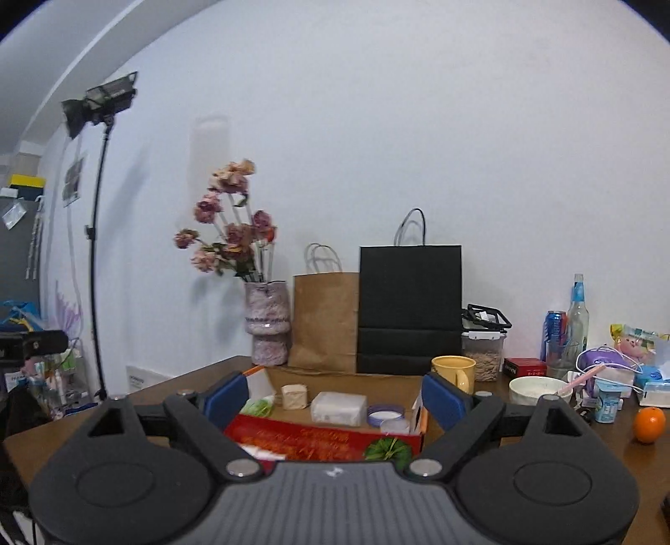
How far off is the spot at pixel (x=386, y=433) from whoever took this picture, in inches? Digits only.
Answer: 13.2
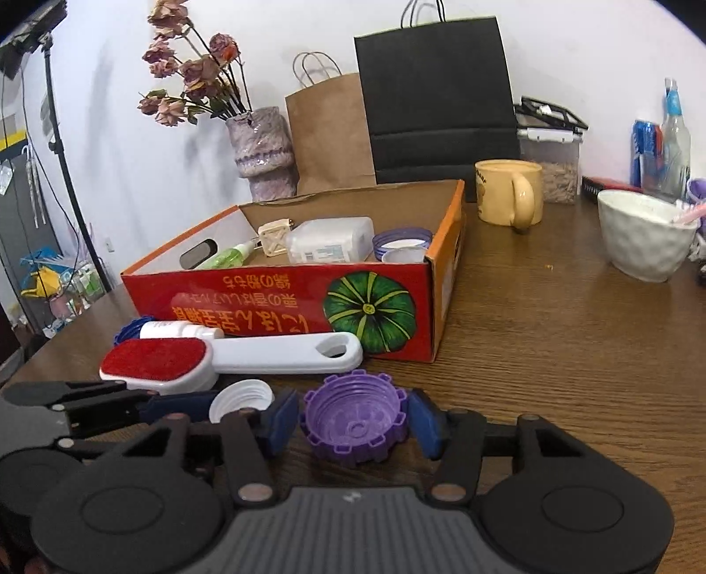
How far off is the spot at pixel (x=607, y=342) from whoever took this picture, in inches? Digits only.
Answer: 7.2
